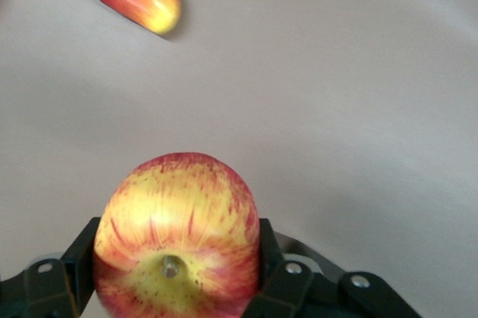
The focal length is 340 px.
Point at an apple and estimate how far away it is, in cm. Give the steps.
Pixel: (177, 238)
Opposite edges: (95, 237), (258, 237)
Span in the image = 258 − 95 = 163 px
Real span ≈ 6.4 cm
Depth = focal length × real span ÷ span in the image = 340 × 6.4 ÷ 163 = 13.3 cm
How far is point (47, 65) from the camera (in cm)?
40.7
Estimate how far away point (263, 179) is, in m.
0.396
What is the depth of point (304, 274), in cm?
10.8
